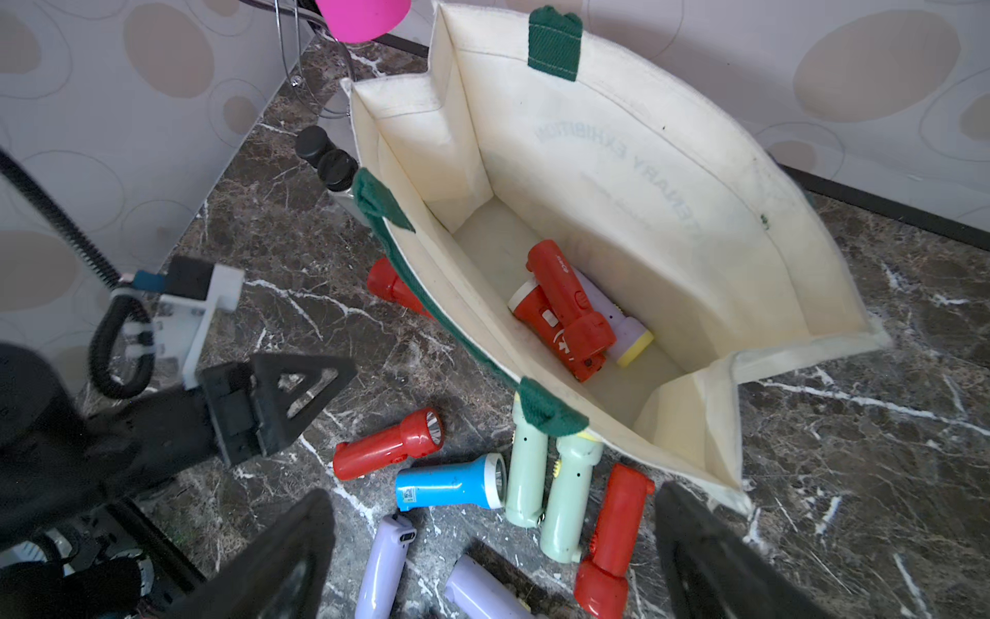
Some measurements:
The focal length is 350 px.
> From the tips of the fingers, how far is it to the lilac flashlight seen at (397, 534)?
32.0 cm
> The red flashlight seen at (414, 439): still ahead of the fingertips after they advance 12 cm in the direction they face? Return a boolean.
True
> Is the red flashlight seen at (414, 439) further left than the gripper is? Return a boolean.
True
